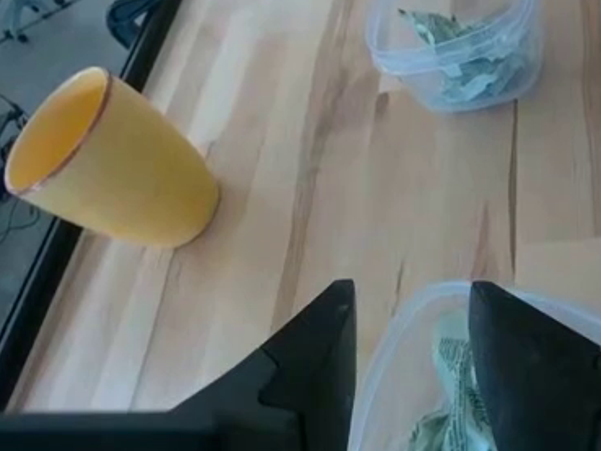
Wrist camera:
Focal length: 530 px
Operator: Is the orange cup @ (x=106, y=166) left or right of the robot hand?
Robot: left
Operator: I want to know how far the orange cup @ (x=106, y=166) is from the camera. Give it in inches.
Robot: 11.1
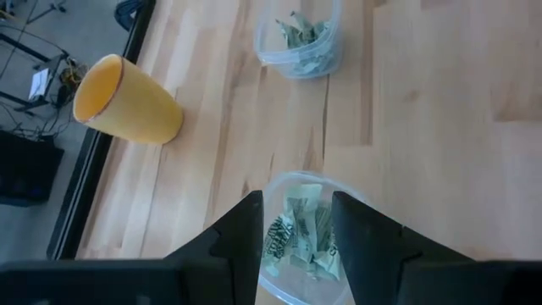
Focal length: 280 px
Operator: Is the orange cup @ (x=124, y=106) left or right of the robot hand?
Robot: left
Operator: I want to know how far the orange cup @ (x=124, y=106) is from the camera. Give it in inches.
Robot: 11.5
